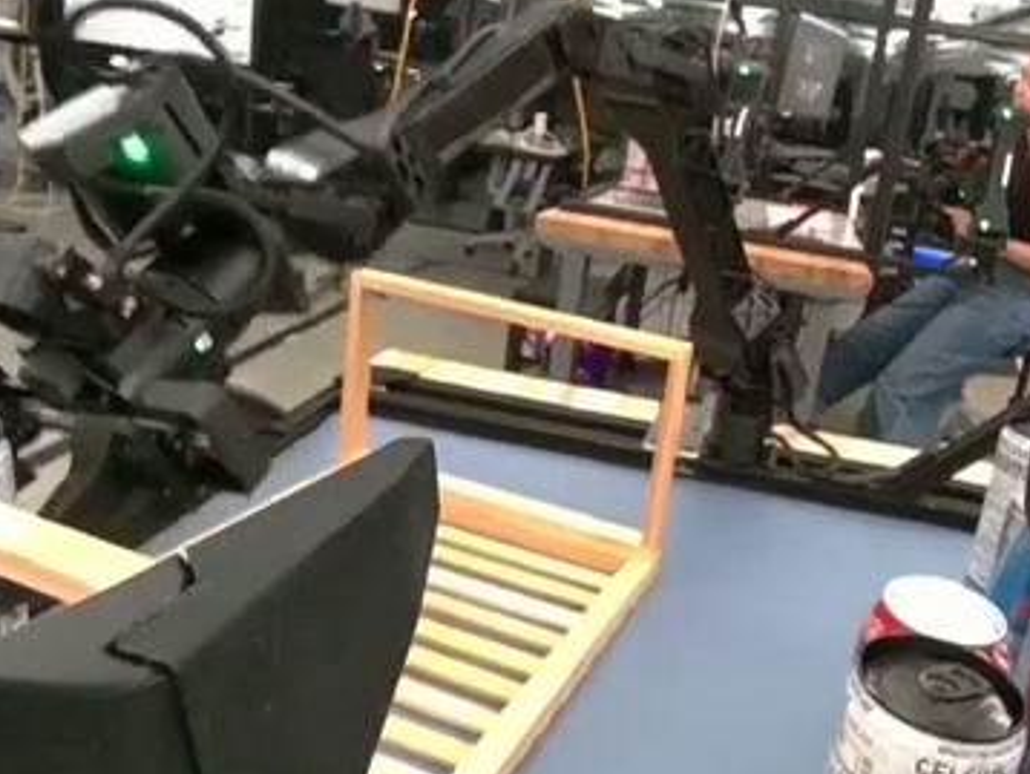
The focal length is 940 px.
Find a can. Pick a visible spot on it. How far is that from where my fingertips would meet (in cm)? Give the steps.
Where the fingertips would meet: pixel (734, 478), depth: about 11.0 cm
Can: pixel (930, 738), depth: about 27.2 cm
Ahead = object depth - fingertip depth = 27.2 - 11.0 = 16.2 cm
Right of the fingertips: about 7.3 cm
Down from the fingertips: about 10.5 cm
Distance = sqrt(ahead^2 + right^2 + down^2) = sqrt(16.2^2 + 7.3^2 + 10.5^2) = 20.6 cm
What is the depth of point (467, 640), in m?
0.54
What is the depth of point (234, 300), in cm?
44.9
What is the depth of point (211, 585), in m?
0.07
